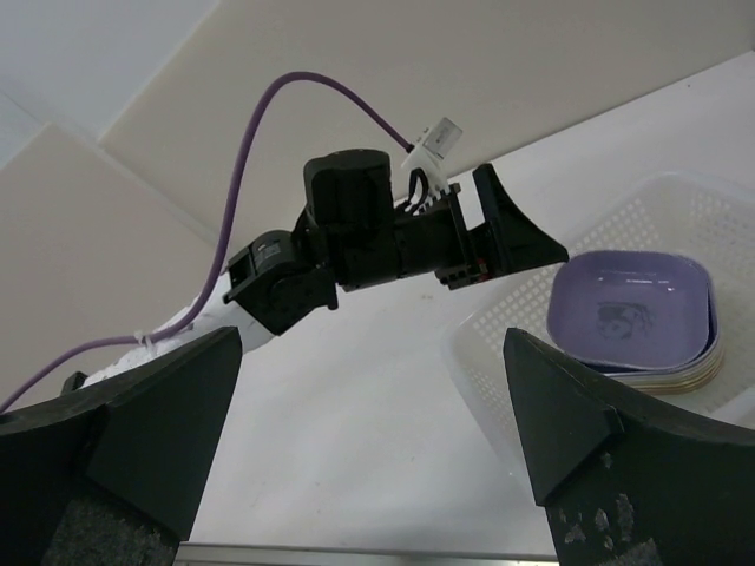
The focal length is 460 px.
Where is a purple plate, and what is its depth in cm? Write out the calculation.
Position in the image: (628, 309)
Opposite edges: (626, 367), (632, 251)
Apparent size = √((632 − 626)² + (367 − 251)²) = 116 px
Physical size ≈ 12.8 cm
Depth = focal length × physical size / apparent size = 460 × 12.8 / 116 = 50.8 cm
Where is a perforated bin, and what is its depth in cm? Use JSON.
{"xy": [693, 215], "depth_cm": 52.2}
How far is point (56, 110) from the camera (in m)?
0.999
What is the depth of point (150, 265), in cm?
105.7
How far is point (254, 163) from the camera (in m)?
1.017
